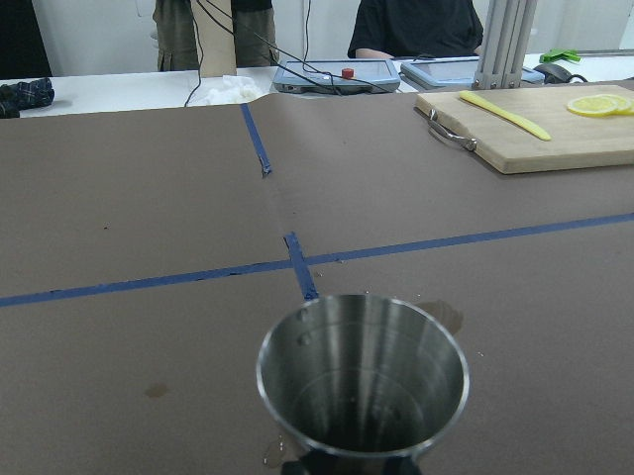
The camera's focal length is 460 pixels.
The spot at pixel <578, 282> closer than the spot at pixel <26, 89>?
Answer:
Yes.
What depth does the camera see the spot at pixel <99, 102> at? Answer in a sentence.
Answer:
In this image, the depth of the spot at pixel <99, 102> is roughly 101.6 centimetres.
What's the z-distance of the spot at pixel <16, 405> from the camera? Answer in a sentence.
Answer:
The distance from the camera to the spot at pixel <16, 405> is 23.4 centimetres.
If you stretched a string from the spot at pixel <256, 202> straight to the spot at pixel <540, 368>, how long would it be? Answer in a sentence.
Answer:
The Euclidean distance from the spot at pixel <256, 202> to the spot at pixel <540, 368> measures 26.4 centimetres.
